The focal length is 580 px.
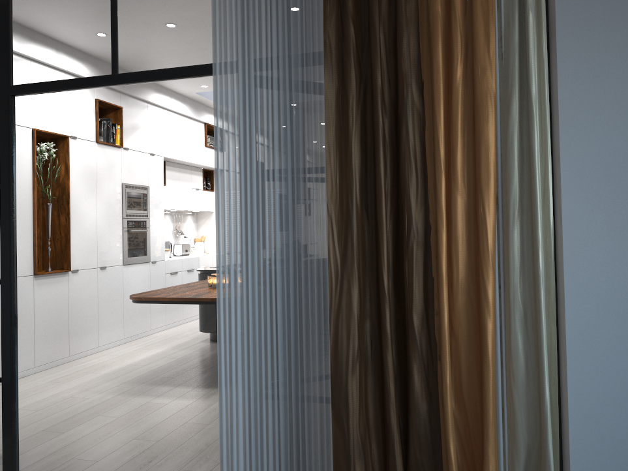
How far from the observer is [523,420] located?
6.89 ft

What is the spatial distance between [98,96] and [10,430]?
4489mm

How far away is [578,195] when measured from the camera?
83.4 inches

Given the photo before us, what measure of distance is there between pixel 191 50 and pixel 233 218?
0.93 meters

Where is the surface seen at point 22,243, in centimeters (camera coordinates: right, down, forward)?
(-278, 8, 551)

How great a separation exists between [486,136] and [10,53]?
254 cm

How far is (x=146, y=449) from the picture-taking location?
3.64 m

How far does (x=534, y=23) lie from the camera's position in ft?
6.90

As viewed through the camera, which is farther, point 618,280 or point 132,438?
point 132,438

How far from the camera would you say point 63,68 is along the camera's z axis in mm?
2984

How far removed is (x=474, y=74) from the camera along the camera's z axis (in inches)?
83.0

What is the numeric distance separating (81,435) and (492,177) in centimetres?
325

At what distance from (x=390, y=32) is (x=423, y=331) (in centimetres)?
116

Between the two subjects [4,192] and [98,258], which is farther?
[98,258]

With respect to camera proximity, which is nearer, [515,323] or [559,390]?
[515,323]

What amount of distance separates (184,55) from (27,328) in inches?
154

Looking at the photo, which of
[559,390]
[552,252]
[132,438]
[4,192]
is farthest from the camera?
[132,438]

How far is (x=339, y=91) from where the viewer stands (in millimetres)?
2204

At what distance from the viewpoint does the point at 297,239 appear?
236 cm

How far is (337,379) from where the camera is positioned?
84.6 inches

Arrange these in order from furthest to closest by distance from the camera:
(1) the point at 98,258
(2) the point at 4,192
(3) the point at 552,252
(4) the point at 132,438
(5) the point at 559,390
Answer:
(1) the point at 98,258, (4) the point at 132,438, (2) the point at 4,192, (5) the point at 559,390, (3) the point at 552,252

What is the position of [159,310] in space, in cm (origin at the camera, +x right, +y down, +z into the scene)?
(-209, 101, 785)

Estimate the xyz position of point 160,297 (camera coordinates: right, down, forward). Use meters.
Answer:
(-1.31, 0.52, 4.95)
